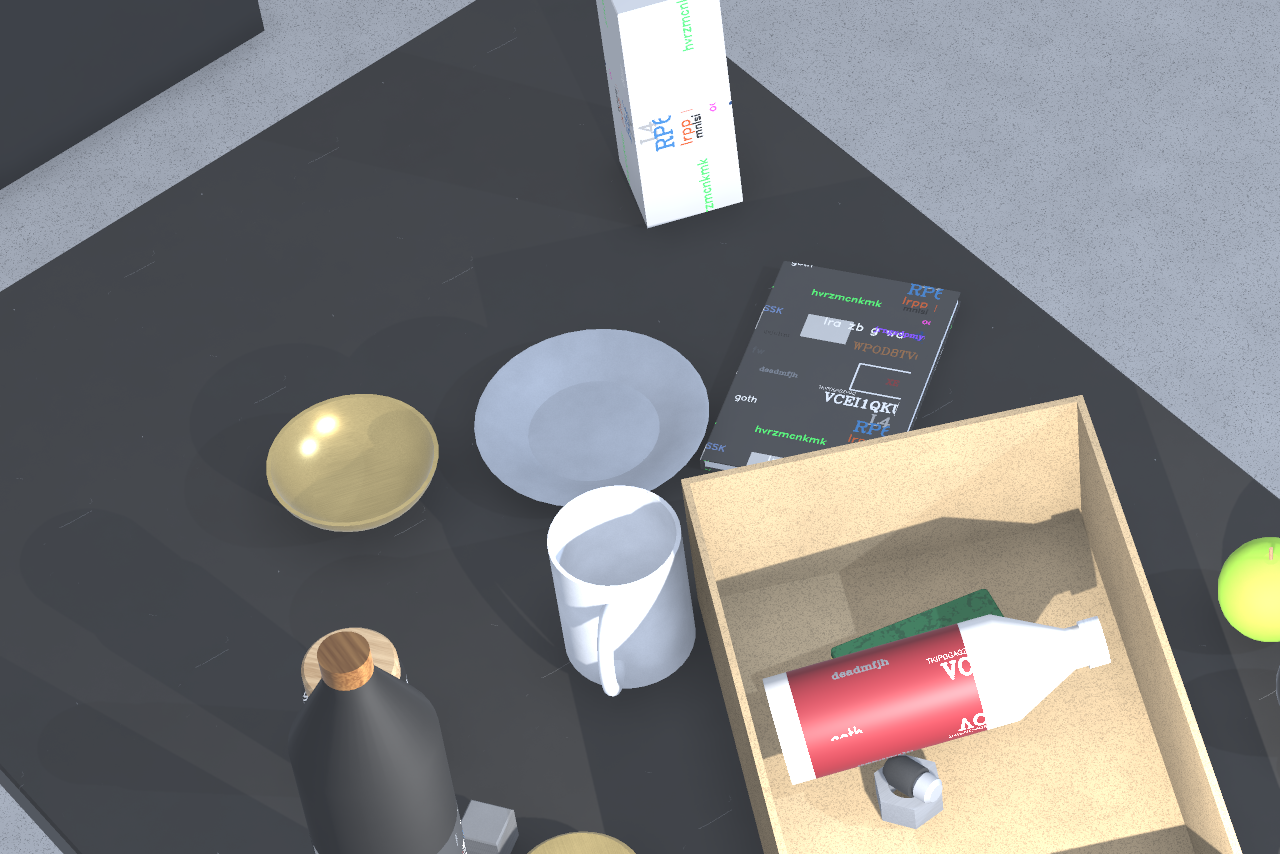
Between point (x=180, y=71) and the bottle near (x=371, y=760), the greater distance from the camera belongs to point (x=180, y=71).
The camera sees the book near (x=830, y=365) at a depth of 304cm.
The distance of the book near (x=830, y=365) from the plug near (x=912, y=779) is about 38cm.
